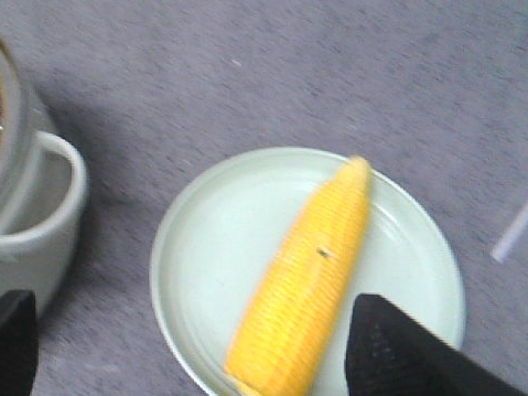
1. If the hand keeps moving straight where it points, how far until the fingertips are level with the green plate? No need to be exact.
Around 26 centimeters
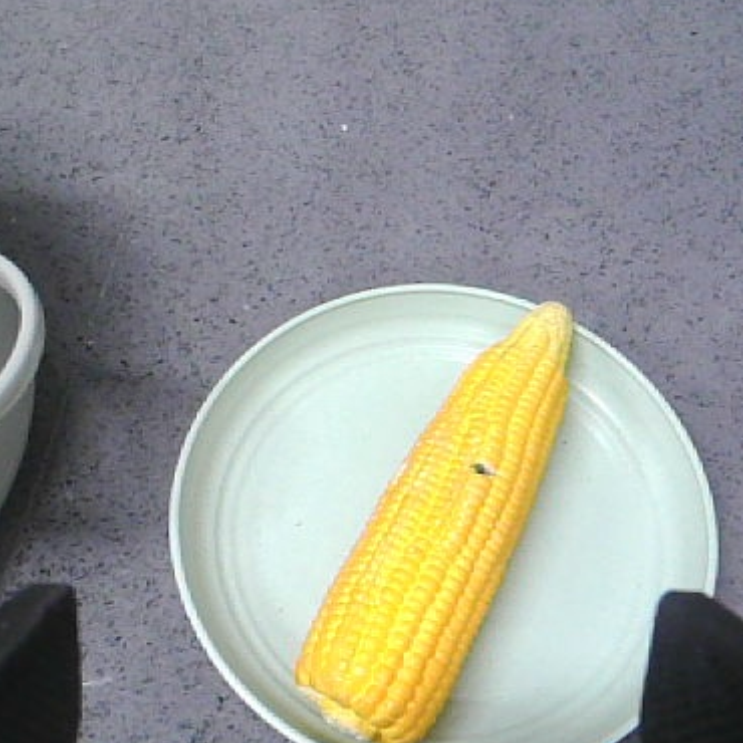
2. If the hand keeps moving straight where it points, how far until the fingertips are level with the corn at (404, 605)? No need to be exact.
Around 17 centimeters
